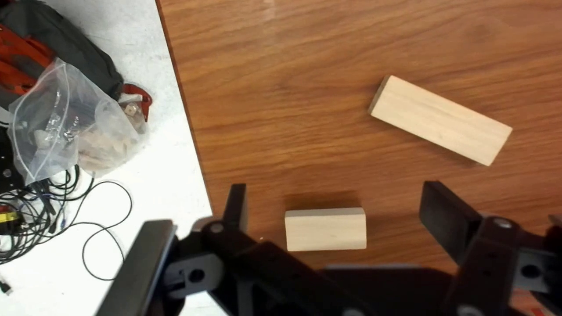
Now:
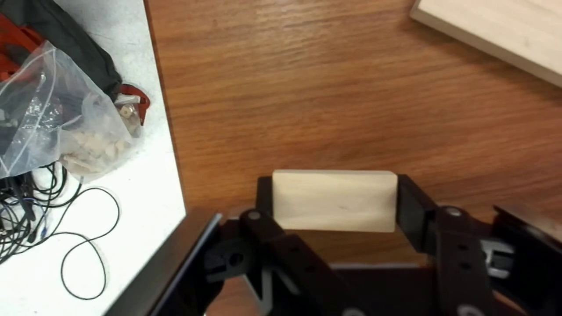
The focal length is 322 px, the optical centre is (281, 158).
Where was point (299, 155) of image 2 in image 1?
[298, 201]
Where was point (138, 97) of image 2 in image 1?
[140, 96]
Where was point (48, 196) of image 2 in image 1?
[64, 191]
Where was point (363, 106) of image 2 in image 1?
[340, 168]
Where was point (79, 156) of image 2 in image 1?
[90, 154]
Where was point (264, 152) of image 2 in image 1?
[274, 199]
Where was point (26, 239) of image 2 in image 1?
[47, 230]
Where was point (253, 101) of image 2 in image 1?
[265, 166]
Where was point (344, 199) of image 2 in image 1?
[329, 233]
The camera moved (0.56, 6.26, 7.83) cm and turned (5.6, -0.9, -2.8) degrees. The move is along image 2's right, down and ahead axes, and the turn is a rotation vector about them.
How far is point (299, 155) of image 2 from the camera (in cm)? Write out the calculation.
In image 1: (298, 201)
Lens distortion: small
Corrected for the turn = (298, 201) rotated by (-5.6, 0.9, 2.8) degrees = (300, 235)
Shift in y = 235 - 155 = 80 px
Pixels from centre = 235 - 158 = 77 px
Depth = (focal length × move down - pixels from centre × move ahead) / shift = (322 × 6.26 - 77 × 7.83) / 80 = (2015.72 - 602.91) / 80 = 1412.81 / 80 = 17.7 cm
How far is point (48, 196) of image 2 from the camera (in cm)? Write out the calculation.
In image 1: (64, 191)
Lens distortion: small
Corrected for the turn = (64, 191) rotated by (-5.6, 0.9, 2.8) degrees = (66, 212)
Shift in x = 66 - 48 = 18 px
Pixels from centre = 66 - 281 = -215 px
Depth = (focal length × move right - pixels from centre × move ahead) / shift = (322 × 0.56 - (-215) × 7.83) / 18 = (180.32 - (-1683.45)) / 18 = 1863.77 / 18 = 103.5 cm
